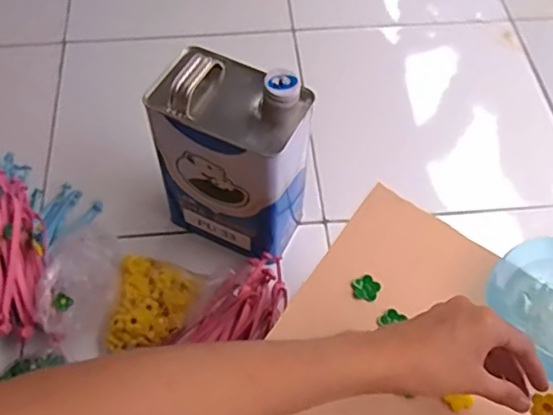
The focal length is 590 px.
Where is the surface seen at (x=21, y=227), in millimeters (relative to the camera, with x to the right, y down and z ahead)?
(-300, 24, 691)

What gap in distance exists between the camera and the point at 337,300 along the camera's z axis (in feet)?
1.641

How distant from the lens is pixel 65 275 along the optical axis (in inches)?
26.86

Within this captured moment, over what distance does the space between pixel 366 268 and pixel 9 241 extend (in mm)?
427

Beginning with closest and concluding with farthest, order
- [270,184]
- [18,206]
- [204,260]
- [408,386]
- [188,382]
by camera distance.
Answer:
[188,382] < [408,386] < [270,184] < [18,206] < [204,260]

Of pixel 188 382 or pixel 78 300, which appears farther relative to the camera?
pixel 78 300

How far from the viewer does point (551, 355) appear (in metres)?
0.467

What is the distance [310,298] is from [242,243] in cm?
26.8

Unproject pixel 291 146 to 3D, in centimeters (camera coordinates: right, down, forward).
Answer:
(1.6, -6.3, 61.1)

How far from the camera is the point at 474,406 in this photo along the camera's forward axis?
450 mm

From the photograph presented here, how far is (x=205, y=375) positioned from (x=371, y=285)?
0.247 meters

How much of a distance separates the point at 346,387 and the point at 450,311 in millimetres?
98

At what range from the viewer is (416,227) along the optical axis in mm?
534

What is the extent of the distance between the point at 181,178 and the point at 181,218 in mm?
106

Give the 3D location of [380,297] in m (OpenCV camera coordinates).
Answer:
(0.089, 0.076, 0.502)

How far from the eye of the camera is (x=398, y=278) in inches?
20.10

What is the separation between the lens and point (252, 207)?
681mm

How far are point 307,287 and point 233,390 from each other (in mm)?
223

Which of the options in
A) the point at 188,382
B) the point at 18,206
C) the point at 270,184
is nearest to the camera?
the point at 188,382

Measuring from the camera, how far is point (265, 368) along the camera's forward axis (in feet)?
1.004

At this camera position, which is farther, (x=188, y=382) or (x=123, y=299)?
(x=123, y=299)

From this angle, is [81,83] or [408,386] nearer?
[408,386]

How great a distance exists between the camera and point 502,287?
1.613 ft
